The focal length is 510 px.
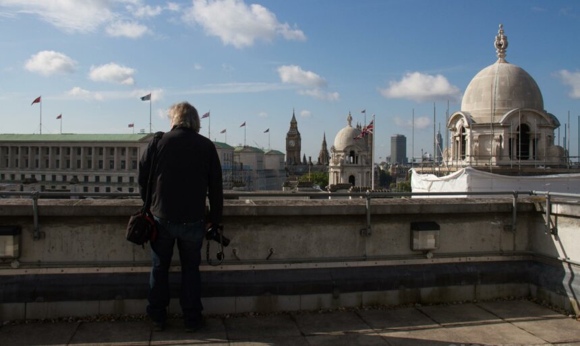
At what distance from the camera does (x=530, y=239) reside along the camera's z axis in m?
7.45

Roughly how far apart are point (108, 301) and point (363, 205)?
3.37 meters

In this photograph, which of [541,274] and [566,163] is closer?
[541,274]

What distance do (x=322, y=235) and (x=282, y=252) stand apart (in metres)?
0.58

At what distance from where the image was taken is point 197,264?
5723 mm

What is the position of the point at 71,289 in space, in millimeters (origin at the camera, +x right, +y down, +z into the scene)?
(-2569, 1366, 6020)

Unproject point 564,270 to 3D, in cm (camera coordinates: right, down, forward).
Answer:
(363, 130, 678)

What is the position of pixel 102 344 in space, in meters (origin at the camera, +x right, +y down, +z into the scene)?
(-1.90, 1.74, 5.19)

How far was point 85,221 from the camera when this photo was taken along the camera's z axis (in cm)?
620

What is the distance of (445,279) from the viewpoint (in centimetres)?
692

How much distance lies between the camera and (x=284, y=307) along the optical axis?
640 cm

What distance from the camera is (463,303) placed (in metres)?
6.90

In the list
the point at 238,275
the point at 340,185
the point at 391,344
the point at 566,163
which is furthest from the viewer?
the point at 340,185

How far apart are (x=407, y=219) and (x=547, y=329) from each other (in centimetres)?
209

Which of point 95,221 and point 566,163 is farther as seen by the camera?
point 566,163

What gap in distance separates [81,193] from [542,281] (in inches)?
241

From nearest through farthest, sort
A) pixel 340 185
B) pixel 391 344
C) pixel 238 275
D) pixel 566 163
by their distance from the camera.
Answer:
1. pixel 391 344
2. pixel 238 275
3. pixel 566 163
4. pixel 340 185

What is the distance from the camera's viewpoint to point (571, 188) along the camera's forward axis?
23.9 meters

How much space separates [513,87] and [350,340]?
87.9ft

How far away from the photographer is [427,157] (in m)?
36.9

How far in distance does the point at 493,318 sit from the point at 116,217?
15.7ft

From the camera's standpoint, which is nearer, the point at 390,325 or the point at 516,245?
the point at 390,325

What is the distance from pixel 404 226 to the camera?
22.8 feet
